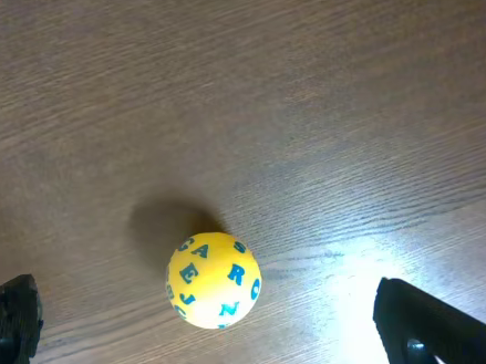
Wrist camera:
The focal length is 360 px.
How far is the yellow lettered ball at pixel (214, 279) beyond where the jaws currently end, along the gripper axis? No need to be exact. 4 inches
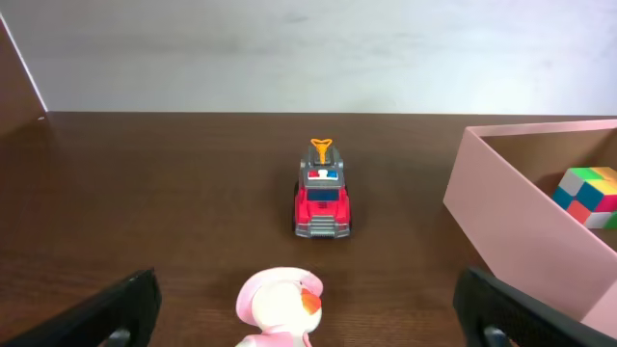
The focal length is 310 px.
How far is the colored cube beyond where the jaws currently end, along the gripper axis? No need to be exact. 9 inches
